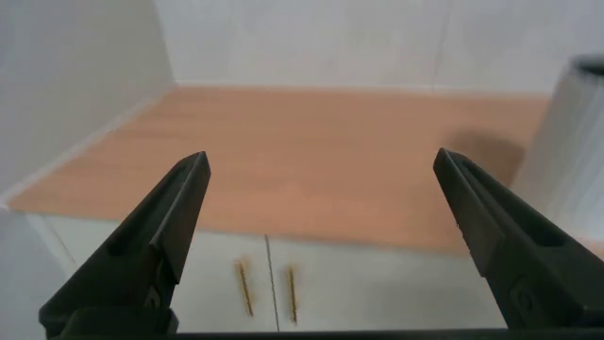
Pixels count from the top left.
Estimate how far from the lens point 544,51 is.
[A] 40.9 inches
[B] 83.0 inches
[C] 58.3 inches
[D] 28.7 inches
[D]
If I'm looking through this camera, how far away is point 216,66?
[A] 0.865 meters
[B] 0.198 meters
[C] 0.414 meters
[A]
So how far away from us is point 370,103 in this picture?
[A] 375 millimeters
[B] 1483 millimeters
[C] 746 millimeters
[C]
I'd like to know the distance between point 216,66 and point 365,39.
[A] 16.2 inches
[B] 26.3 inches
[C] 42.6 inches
[A]
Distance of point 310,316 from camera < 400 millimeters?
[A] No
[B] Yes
[A]
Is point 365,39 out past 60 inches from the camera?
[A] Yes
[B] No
[B]
